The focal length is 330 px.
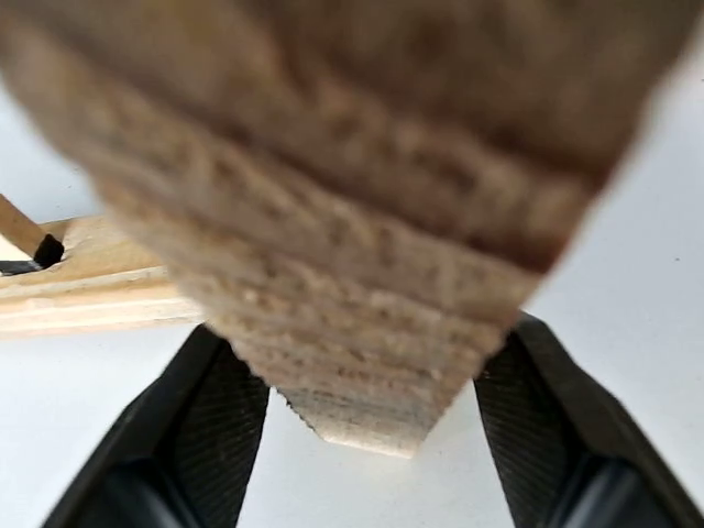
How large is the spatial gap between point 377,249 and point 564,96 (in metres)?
0.045

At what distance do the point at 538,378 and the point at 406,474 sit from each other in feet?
0.189

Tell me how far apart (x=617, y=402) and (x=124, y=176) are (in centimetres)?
8.8

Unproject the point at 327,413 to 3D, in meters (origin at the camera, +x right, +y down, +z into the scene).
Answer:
(-0.009, 0.032, 0.084)

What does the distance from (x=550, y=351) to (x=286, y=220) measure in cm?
5.5

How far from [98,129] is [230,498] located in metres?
0.069

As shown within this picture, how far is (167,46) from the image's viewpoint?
0.156 ft

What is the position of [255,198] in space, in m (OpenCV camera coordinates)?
(-0.016, -0.013, 0.050)

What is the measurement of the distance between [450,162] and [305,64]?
2.5 cm

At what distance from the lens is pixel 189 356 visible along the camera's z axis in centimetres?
6.4

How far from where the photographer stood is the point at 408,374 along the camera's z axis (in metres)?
0.066

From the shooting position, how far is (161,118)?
47 millimetres

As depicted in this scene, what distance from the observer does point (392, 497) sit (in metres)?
0.097

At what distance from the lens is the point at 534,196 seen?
0.062 metres

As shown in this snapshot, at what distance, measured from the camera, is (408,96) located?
2.00 inches

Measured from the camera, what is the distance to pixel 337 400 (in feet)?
0.250

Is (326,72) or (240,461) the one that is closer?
(326,72)

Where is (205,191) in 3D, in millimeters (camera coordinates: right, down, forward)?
(-23, -14, 49)

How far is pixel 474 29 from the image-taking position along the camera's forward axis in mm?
52
